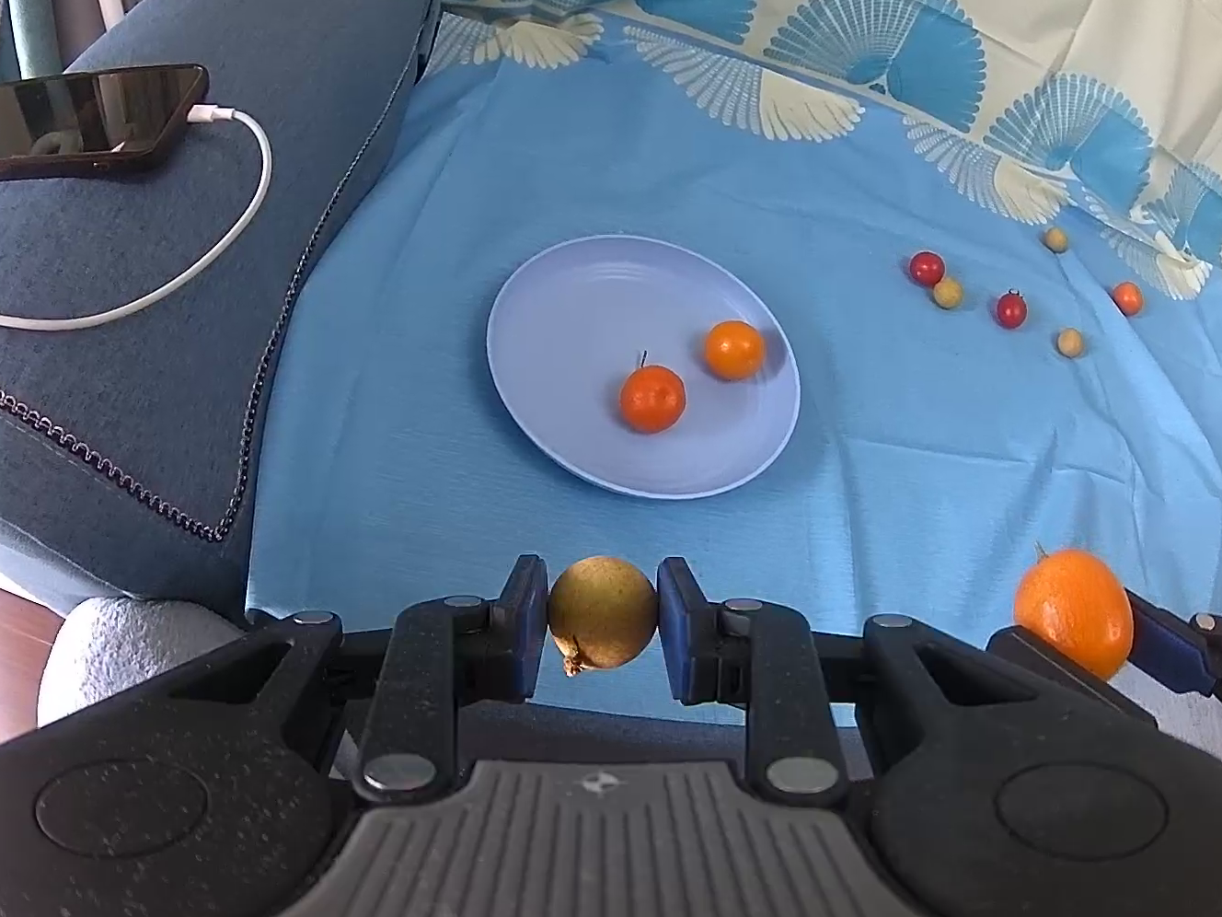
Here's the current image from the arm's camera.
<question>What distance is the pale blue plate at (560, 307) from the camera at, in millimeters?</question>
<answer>approx. 423 mm</answer>
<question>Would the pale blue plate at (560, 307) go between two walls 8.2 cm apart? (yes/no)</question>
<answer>no</answer>
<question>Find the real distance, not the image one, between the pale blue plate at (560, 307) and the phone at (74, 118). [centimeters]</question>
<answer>approx. 30.5 cm</answer>
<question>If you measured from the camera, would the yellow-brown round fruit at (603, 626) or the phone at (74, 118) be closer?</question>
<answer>the yellow-brown round fruit</answer>
